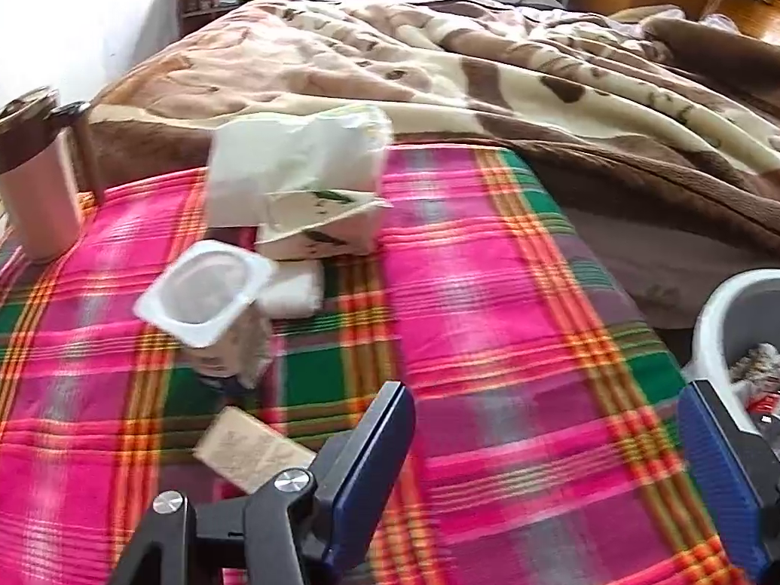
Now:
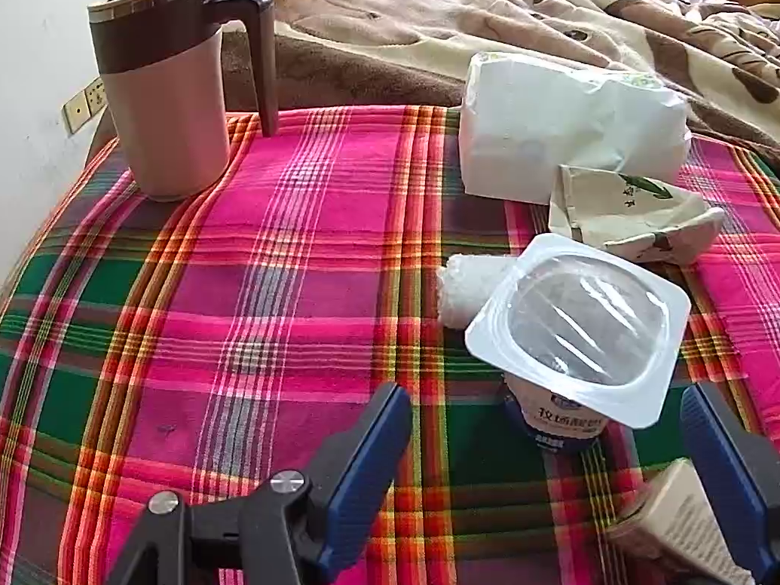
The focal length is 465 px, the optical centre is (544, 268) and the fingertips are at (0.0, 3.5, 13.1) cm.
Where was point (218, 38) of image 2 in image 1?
[60, 141]
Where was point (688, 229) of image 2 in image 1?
[337, 223]
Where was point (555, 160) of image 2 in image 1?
[263, 191]
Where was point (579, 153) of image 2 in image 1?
[286, 181]
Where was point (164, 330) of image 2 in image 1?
[34, 343]
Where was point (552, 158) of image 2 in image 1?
[262, 189]
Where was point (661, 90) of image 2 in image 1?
[365, 116]
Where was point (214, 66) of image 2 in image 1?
[60, 163]
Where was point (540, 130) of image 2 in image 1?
[252, 170]
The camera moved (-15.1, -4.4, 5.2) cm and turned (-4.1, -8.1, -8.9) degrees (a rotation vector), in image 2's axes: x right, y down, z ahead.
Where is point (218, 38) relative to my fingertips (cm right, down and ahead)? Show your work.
In image 1: (60, 141)
Lens distortion: too large to triangulate
Depth ≈ 19.1 cm
Right of the camera ≈ -18.5 cm
Down from the camera ≈ -13.0 cm
From the fingertips = (right, down, depth) - fingertips = (-18.5, -13.0, 19.1) - (0.0, 3.5, 13.1) = (-18.5, -16.5, 6.0) cm
Would closing now pinch that exact spot? no
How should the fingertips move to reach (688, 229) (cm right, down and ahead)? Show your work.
In image 1: (337, 223)
Lens distortion: too large to triangulate
Depth ≈ 22.1 cm
Right of the camera ≈ 7.1 cm
Down from the camera ≈ -1.9 cm
From the fingertips = (right, down, depth) - fingertips = (7.1, -1.9, 22.1) - (0.0, 3.5, 13.1) = (7.1, -5.4, 9.0) cm
Would closing now pinch that exact spot? no
